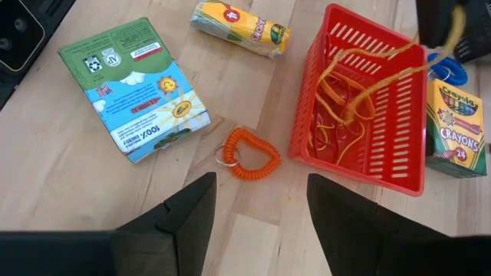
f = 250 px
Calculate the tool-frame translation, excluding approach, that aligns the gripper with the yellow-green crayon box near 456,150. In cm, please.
Shift 21.8cm to the right and 4.8cm down.
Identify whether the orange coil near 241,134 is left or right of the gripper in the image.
I'm going with left.
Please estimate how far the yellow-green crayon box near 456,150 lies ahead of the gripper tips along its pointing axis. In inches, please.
Approx. 5.8in.
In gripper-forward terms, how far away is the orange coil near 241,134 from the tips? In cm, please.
Something like 11.9cm.
